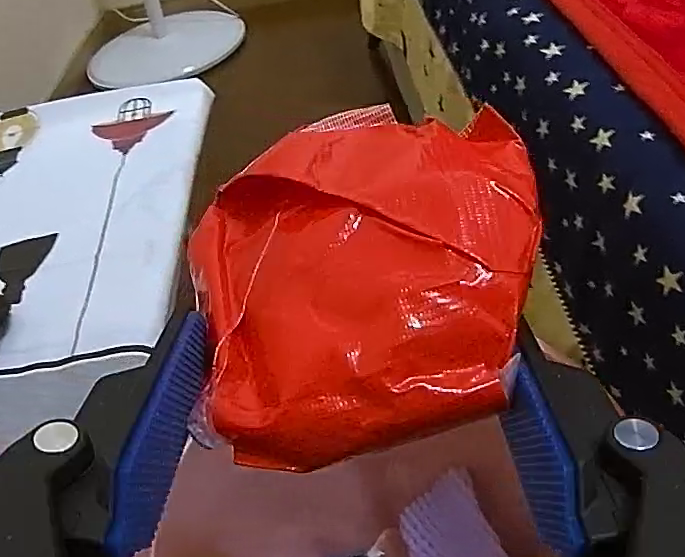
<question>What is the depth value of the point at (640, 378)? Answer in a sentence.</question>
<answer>From the viewpoint of this photo, the point at (640, 378) is 24.6cm away.</answer>
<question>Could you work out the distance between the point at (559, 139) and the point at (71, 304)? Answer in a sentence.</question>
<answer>The estimated distance from the point at (71, 304) to the point at (559, 139) is 30.8cm.</answer>
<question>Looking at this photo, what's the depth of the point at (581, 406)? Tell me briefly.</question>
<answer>The point at (581, 406) appears at a camera distance of 8.8cm.</answer>
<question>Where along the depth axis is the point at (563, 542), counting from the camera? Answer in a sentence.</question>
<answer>Looking through the camera, the point at (563, 542) is about 7.2cm away.</answer>
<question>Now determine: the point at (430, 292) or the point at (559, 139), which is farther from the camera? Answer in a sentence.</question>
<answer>Between the point at (559, 139) and the point at (430, 292), the one that lies farther from the camera is the point at (559, 139).</answer>
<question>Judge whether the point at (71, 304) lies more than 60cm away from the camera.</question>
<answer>No</answer>
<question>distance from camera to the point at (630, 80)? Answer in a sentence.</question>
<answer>As far as I can tell, the point at (630, 80) is 25.5cm from the camera.</answer>
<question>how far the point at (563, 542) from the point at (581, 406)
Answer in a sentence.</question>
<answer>The 3D distance between the point at (563, 542) and the point at (581, 406) comes to 2.3cm.</answer>
